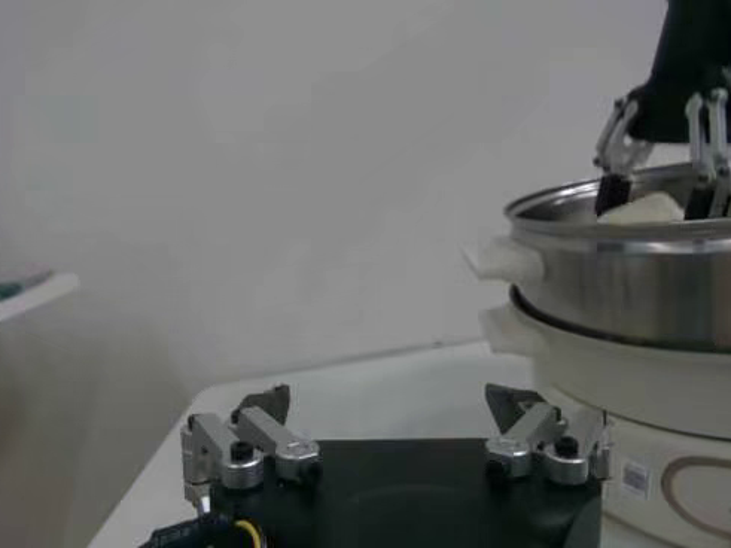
I'm wondering how far the point at (438,60) is from the point at (620,404). In centimetres, please.
The segment joining the point at (620,404) and the point at (438,60) has a length of 48.2 cm.
Report the point-to-point distance between the point at (715,484) and the point at (514,380). In centimetres, please.
In the real scene, the point at (715,484) and the point at (514,380) are separated by 29.7 cm, point to point.
camera to the point at (514,380) distance pls
In centimetres, please.
From where the picture was taken, the point at (514,380) is about 57.7 cm away.
Check if the point at (620,404) is closer to camera than the point at (256,228). (yes/no)
Yes
From the camera's point of view, is the point at (438,60) or the point at (715,484) farther away?
Of the point at (715,484) and the point at (438,60), the more distant from the viewpoint is the point at (438,60).
